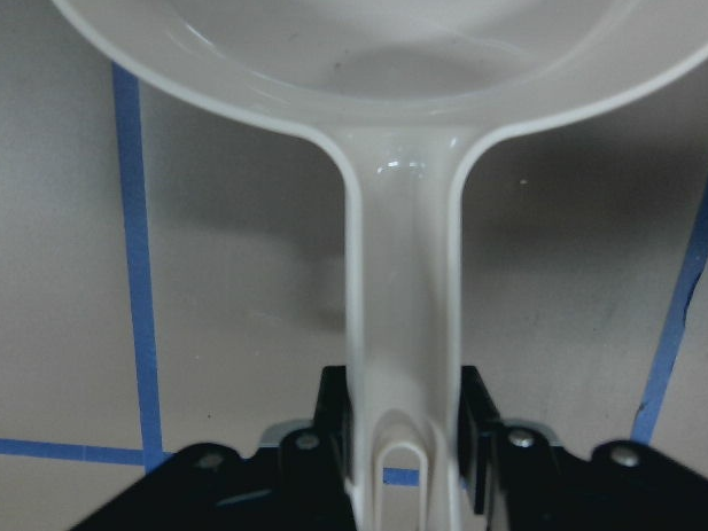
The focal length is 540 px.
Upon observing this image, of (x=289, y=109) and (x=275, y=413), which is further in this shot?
(x=275, y=413)

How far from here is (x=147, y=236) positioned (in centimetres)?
22.9

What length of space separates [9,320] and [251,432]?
12.1 cm

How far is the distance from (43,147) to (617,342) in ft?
0.847

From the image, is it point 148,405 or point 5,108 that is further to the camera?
point 148,405

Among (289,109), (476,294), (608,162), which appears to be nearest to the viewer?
(289,109)

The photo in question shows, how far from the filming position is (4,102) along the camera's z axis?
212 mm

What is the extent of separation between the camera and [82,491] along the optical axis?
0.277 meters

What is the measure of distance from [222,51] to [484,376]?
0.176 metres

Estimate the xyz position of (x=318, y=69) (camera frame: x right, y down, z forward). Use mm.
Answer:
(-13, -71, 195)

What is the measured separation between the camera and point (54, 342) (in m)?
0.248

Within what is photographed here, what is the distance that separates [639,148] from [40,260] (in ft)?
0.832

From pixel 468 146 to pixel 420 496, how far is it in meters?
0.097

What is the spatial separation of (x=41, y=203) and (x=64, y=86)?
0.164 ft

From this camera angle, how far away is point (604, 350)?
0.789ft

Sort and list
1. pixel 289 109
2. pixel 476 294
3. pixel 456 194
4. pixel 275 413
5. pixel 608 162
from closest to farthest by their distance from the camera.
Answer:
pixel 456 194 → pixel 289 109 → pixel 608 162 → pixel 476 294 → pixel 275 413

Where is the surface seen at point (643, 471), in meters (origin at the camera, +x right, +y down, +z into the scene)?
(0.053, 0.038, 0.098)

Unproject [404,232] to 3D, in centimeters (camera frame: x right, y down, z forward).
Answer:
(1.4, -1.0, 15.4)

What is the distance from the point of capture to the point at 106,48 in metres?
0.150

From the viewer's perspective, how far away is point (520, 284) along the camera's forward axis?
0.757ft

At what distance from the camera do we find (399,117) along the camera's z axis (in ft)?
0.625

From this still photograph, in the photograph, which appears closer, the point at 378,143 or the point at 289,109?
the point at 378,143

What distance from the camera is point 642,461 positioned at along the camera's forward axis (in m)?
0.100
